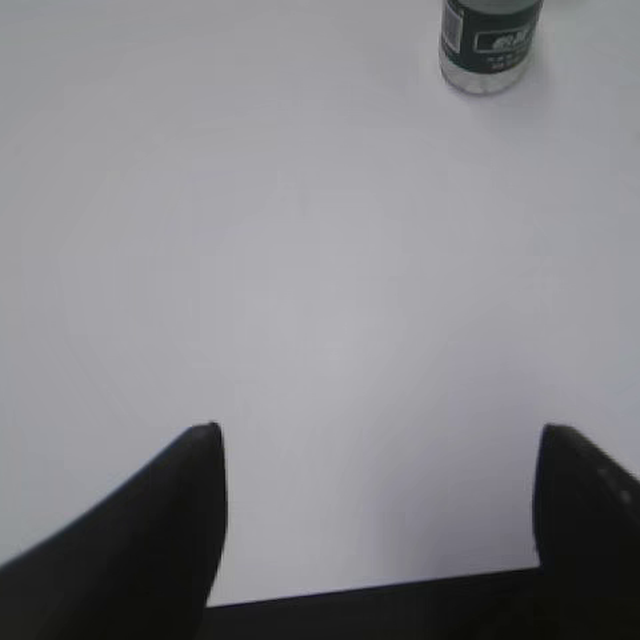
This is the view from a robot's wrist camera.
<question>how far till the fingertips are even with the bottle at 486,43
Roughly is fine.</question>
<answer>approx. 32 centimeters</answer>
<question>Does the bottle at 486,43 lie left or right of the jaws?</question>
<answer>right</answer>
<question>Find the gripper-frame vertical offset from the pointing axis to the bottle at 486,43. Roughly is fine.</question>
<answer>7 centimeters up</answer>
